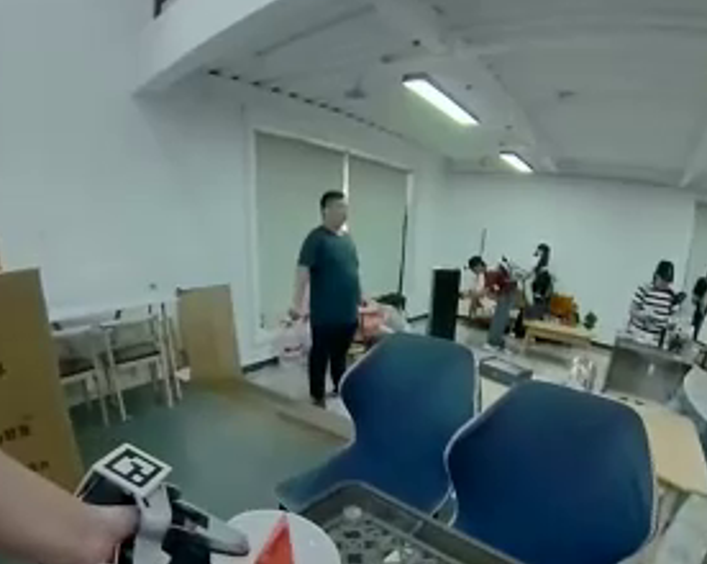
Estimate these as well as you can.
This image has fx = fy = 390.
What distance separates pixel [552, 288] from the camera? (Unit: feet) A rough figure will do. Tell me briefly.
It's 20 ft away.

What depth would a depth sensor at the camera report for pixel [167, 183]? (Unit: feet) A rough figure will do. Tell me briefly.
Its depth is about 11 ft.

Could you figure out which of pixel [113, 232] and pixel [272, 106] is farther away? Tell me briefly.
I'd go with pixel [272, 106].

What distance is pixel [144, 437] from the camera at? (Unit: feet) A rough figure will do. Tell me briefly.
Somewhere near 7 ft.

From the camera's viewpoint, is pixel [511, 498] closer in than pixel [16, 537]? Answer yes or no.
No

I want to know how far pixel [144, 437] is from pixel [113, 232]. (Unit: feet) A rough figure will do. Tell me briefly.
They're about 6 ft apart.

